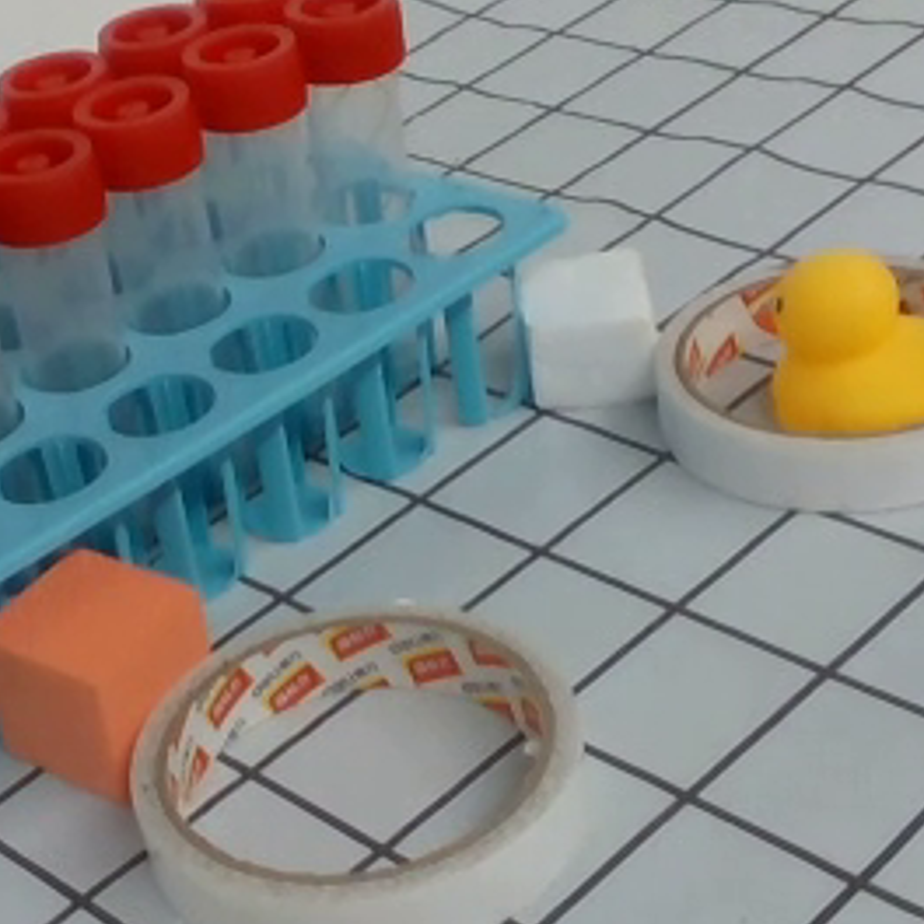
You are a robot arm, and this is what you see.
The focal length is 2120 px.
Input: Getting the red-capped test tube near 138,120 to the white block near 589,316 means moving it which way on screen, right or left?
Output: right
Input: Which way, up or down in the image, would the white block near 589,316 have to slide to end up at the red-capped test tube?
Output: up
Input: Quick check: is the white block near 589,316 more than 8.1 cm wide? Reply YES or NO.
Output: NO
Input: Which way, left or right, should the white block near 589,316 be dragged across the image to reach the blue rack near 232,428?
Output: left
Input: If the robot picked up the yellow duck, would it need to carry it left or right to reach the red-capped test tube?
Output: left
